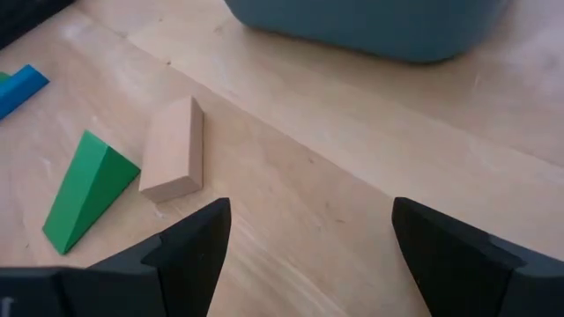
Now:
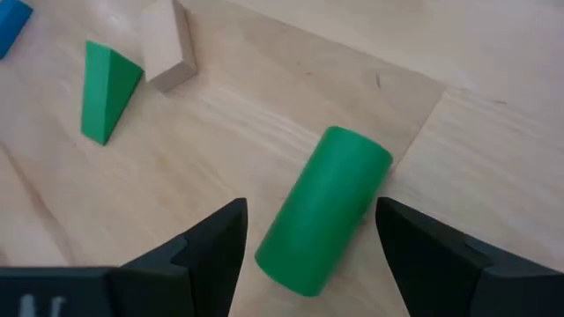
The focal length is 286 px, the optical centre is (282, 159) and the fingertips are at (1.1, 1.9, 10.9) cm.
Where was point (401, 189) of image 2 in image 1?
out of view
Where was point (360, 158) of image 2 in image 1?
out of view
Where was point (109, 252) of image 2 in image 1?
out of view
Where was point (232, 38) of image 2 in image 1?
[249, 156]
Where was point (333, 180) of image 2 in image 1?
out of view
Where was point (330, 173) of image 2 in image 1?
out of view
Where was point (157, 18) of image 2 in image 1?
[171, 120]
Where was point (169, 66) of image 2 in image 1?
[169, 179]
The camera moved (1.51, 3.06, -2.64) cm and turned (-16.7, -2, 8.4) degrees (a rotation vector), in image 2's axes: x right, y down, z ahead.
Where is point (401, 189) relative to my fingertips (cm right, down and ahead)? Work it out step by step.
Same point in image 1: out of view, so can't triangulate
Estimated depth ≈ 11.7 cm
Right of the camera = (x - centre x) × depth / focal length = (401 - 282) × 11.7 / 286 = 4.9 cm
Down from the camera = (y - centre y) × depth / focal length = (189 - 159) × 11.7 / 286 = 1.2 cm
Offset = (right, down, depth) - fingertips = (4.9, 1.2, 11.7) - (1.1, 1.9, 10.9) = (3.8, -0.7, 0.8) cm
Between the fingers? maybe
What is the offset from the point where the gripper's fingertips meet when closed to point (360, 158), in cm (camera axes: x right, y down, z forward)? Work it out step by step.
Same point in image 1: out of view, so can't triangulate
Estimated depth ≈ 9.9 cm
Right of the camera = (x - centre x) × depth / focal length = (360 - 282) × 9.9 / 286 = 2.7 cm
Down from the camera = (y - centre y) × depth / focal length = (158 - 159) × 9.9 / 286 = 0.0 cm
Offset = (right, down, depth) - fingertips = (2.7, 0.0, 9.9) - (1.1, 1.9, 10.9) = (1.6, -1.9, -1.0) cm
Between the fingers? no
